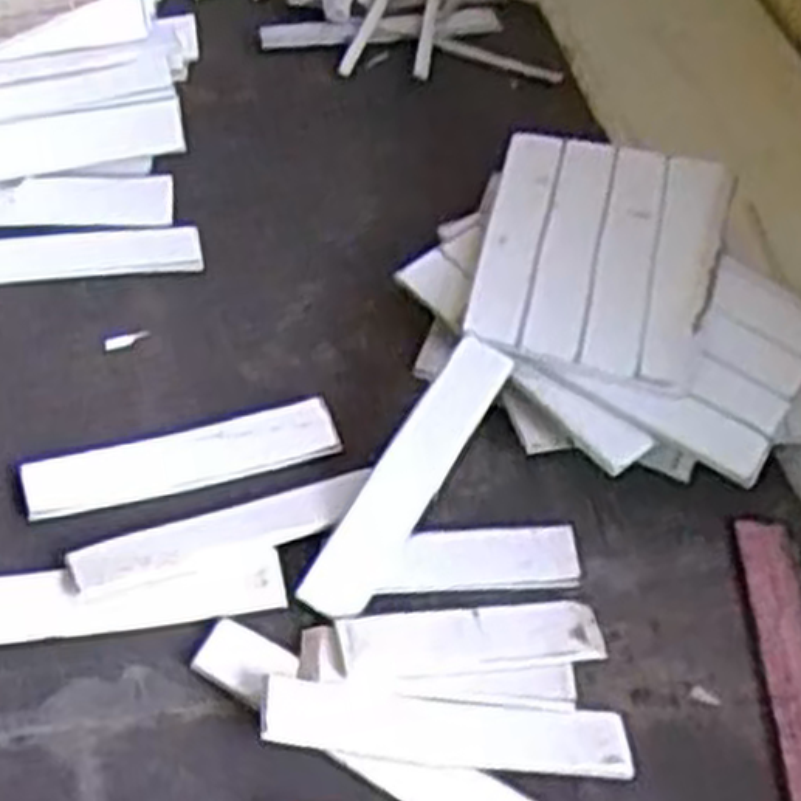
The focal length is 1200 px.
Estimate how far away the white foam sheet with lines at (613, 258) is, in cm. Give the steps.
Edge pixels: (483, 230), (712, 281)
Real size ~ 8.6 cm
Size in pixels = sqrt((712 - 483)**2 + (281 - 230)**2) = 235 px
Depth = focal length * real size / size in pixels = 1200 * 8.6 / 235 = 43.9 cm
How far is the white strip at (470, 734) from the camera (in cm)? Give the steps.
Edge pixels: (259, 711), (632, 751)
Real size ~ 11.0 cm
Size in pixels = sqrt((632 - 259)**2 + (751 - 711)**2) = 375 px
Depth = focal length * real size / size in pixels = 1200 * 11.0 / 375 = 35.2 cm
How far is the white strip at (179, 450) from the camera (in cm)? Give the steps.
Edge pixels: (21, 496), (335, 424)
Real size ~ 11.1 cm
Size in pixels = sqrt((335 - 21)**2 + (496 - 424)**2) = 322 px
Depth = focal length * real size / size in pixels = 1200 * 11.1 / 322 = 41.4 cm
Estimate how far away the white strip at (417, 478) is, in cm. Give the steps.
Edge pixels: (493, 347), (320, 614)
Real size ~ 10.6 cm
Size in pixels = sqrt((493 - 320)**2 + (614 - 347)**2) = 318 px
Depth = focal length * real size / size in pixels = 1200 * 10.6 / 318 = 40.0 cm
